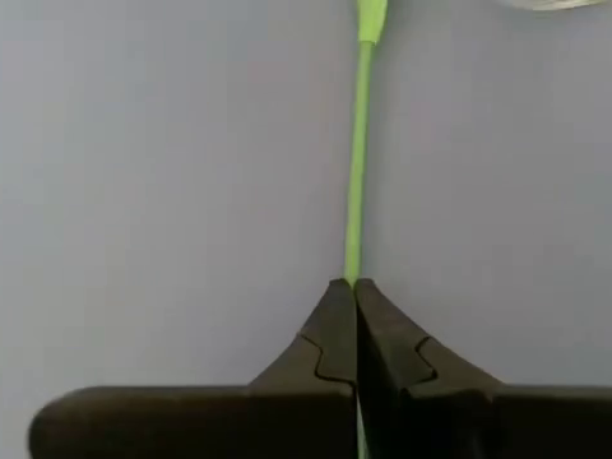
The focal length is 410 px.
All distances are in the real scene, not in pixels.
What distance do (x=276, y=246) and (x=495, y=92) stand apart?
7.8 centimetres

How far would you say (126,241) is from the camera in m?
0.12

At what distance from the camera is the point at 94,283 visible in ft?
0.38

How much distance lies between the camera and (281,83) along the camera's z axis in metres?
0.13

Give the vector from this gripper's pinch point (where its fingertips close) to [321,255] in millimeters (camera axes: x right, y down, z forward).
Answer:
(-9, -12, 1)

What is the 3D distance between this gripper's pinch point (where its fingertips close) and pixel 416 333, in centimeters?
3.5

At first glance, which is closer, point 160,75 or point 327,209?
point 327,209

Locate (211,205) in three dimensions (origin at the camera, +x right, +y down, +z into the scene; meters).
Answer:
(-0.027, -0.007, 0.120)

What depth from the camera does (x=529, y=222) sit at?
0.10m

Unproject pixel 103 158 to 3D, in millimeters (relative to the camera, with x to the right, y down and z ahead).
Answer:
(-64, -23, 132)

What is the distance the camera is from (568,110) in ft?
0.37

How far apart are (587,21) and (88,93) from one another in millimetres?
163

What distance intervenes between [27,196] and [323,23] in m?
0.11

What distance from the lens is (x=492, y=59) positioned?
0.12 metres

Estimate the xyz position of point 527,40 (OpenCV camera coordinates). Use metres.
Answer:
(0.067, -0.058, 0.123)

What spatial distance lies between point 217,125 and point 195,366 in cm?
7.2

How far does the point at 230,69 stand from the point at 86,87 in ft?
0.17

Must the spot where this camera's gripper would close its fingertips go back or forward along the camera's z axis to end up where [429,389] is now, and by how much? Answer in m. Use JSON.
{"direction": "back", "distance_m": 0.053}

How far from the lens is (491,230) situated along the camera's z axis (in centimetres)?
10.5

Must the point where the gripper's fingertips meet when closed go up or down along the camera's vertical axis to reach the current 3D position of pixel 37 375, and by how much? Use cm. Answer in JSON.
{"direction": "down", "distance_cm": 2.0}

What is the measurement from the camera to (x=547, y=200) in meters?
0.10

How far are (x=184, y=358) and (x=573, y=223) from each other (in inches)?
4.13

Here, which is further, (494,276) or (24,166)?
(24,166)

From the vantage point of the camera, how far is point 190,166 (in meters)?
0.13

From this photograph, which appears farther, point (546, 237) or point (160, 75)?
point (160, 75)
